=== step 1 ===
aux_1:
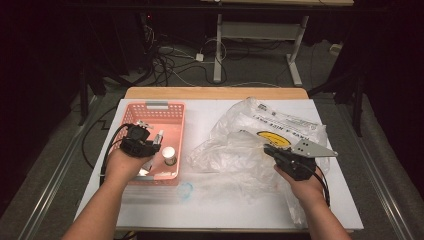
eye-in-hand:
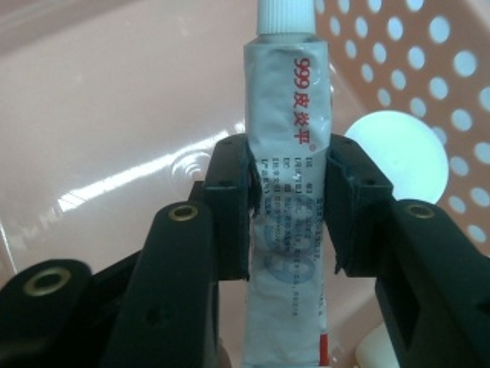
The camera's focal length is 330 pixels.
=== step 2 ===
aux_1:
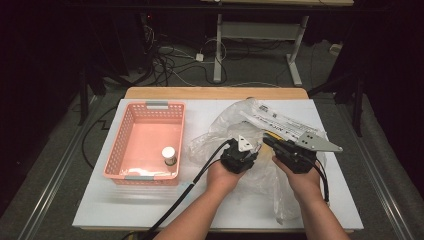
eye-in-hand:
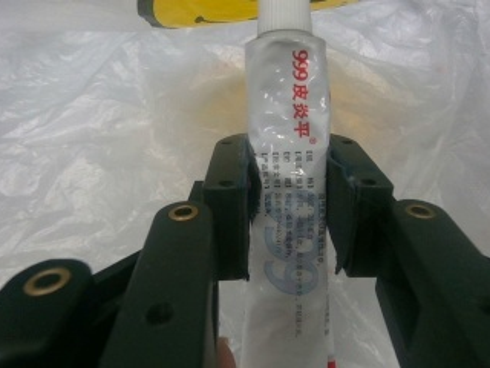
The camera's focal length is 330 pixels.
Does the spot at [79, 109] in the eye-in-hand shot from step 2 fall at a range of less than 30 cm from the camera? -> Yes.
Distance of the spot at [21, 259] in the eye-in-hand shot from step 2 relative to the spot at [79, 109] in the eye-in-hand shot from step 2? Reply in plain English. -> Roughly 8.3 cm.
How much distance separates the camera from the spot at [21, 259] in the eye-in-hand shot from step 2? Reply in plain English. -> About 13.9 cm.
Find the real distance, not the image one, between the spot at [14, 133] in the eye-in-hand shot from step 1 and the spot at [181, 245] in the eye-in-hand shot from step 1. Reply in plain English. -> Roughly 16.2 cm in a straight line.
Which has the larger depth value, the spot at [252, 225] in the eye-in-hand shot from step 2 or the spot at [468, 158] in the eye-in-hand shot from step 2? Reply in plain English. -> I'd go with the spot at [468, 158] in the eye-in-hand shot from step 2.
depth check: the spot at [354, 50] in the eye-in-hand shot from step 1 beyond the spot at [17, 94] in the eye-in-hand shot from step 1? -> No.
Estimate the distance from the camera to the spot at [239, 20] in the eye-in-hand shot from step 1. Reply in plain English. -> Estimated at 19.1 cm.
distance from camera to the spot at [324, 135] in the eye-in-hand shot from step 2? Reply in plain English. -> About 8.8 cm.
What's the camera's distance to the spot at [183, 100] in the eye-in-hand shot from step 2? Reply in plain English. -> Roughly 18.7 cm.
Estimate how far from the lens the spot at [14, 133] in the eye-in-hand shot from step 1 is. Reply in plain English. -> Close to 18.0 cm.
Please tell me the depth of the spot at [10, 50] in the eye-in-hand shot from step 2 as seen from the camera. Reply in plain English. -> The spot at [10, 50] in the eye-in-hand shot from step 2 sits about 20.7 cm away.
